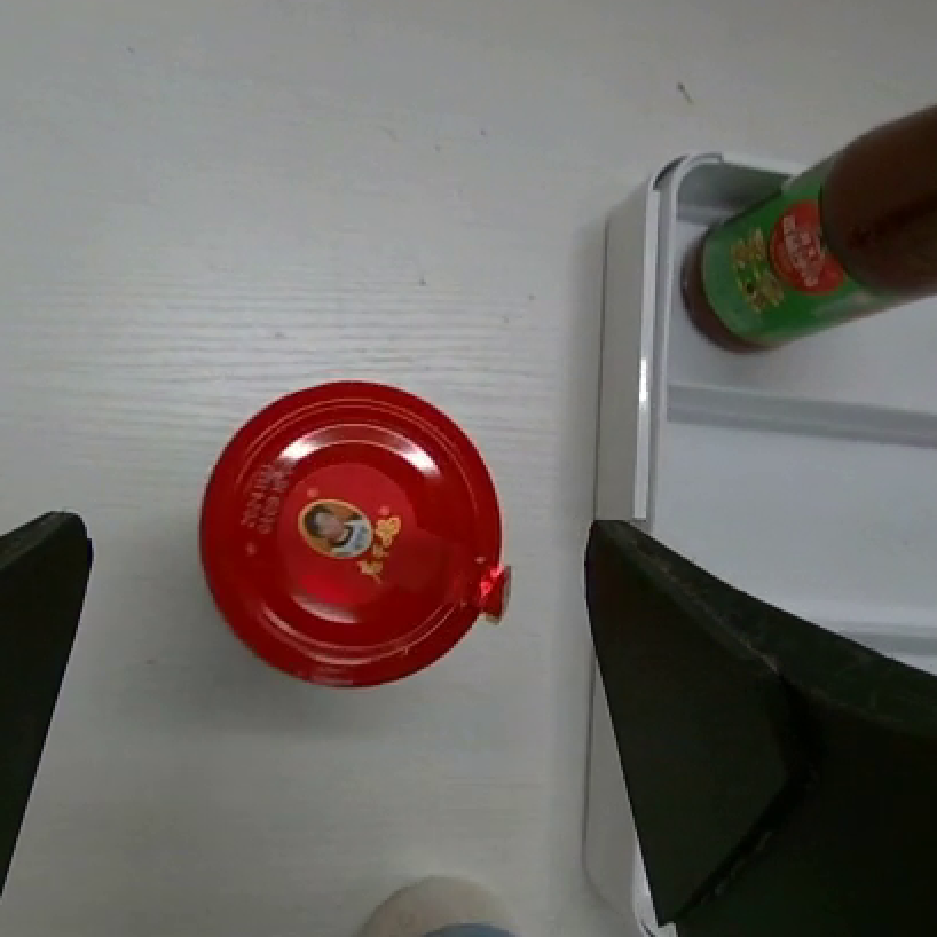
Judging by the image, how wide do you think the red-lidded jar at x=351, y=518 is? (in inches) ~2.5 in
